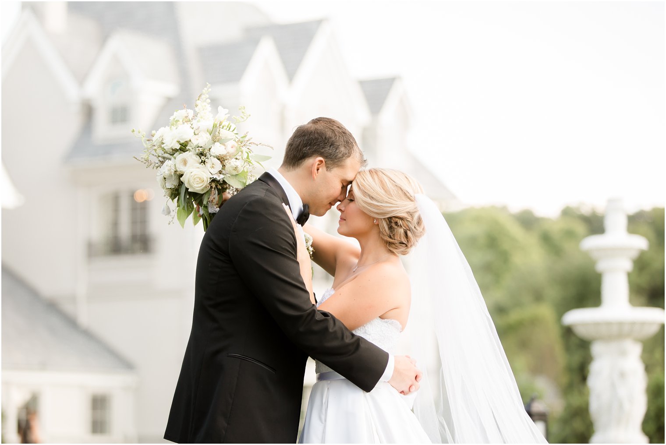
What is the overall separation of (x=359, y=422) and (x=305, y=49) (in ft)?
56.4

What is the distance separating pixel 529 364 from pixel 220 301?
34152 millimetres

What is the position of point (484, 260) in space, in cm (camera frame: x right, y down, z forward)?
(845, 212, 4297)

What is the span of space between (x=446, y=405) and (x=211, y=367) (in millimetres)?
1494

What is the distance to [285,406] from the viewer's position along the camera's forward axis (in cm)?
325

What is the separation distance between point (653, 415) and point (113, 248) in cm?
2016

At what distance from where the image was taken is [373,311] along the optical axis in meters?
3.54

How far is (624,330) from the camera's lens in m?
11.3

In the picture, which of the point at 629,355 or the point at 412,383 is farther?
the point at 629,355

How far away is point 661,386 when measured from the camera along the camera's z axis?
26562 millimetres

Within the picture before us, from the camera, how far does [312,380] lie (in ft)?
59.3

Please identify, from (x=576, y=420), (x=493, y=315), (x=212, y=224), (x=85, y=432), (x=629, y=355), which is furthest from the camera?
(x=493, y=315)

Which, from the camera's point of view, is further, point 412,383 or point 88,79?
point 88,79

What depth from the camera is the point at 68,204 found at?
19406 mm

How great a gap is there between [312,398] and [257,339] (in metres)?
0.60

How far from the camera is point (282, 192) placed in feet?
11.1

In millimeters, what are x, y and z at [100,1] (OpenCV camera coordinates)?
(-6849, -6502, 22641)

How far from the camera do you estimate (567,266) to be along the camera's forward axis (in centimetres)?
3862

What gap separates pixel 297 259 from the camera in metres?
3.29

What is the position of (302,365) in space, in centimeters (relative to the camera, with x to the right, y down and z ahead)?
(-13, 62, 334)

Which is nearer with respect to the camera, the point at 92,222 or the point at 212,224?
the point at 212,224

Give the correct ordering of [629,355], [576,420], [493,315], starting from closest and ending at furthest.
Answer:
[629,355] → [576,420] → [493,315]

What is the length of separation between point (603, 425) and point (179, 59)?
46.3 feet
